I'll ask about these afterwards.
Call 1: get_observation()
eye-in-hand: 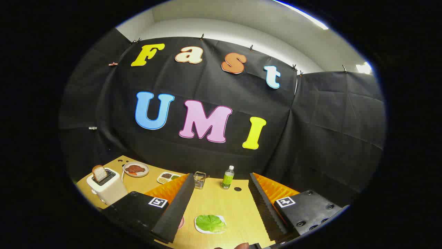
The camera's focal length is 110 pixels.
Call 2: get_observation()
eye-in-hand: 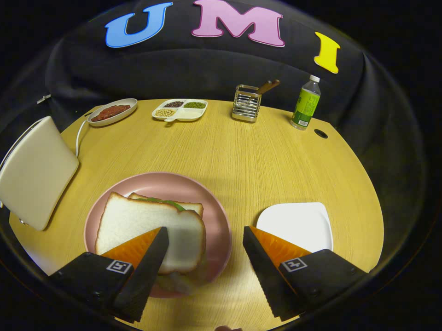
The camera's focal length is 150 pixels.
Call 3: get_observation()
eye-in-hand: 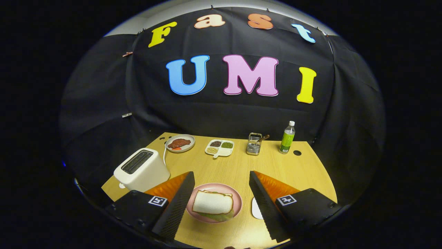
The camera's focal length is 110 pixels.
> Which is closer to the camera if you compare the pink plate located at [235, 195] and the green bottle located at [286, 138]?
The pink plate sits closer.
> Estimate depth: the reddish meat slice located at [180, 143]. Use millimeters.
Estimated at 702 mm.
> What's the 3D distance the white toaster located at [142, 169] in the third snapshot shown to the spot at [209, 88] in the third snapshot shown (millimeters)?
Around 638 mm.
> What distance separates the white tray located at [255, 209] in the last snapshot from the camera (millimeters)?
It's roughly 281 mm from the lens.
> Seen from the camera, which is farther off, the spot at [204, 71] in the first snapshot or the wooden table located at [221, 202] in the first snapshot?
The spot at [204, 71] in the first snapshot is more distant.
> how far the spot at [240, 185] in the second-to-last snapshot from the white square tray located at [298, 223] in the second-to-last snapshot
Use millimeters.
Approximately 123 mm.
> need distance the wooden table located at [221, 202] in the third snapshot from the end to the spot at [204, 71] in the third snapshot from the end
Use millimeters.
roughly 1037 mm
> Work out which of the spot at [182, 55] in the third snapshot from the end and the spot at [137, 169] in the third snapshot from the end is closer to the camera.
Should be the spot at [137, 169] in the third snapshot from the end.
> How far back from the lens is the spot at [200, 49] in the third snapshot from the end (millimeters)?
It's 733 mm away.
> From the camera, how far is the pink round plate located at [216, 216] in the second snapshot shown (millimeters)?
Around 188 mm.
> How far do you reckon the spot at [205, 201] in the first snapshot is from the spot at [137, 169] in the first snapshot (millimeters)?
That's roughly 539 mm.
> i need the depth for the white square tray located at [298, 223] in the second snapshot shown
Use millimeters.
198 mm from the camera.
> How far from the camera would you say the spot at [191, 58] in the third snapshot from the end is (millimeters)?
Looks like 732 mm.
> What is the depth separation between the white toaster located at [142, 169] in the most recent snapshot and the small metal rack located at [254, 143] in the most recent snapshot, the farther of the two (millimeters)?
by 341 mm
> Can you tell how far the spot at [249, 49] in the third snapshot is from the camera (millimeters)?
Maybe 520 mm.
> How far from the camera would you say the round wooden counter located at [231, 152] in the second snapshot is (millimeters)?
I'd estimate 315 mm.
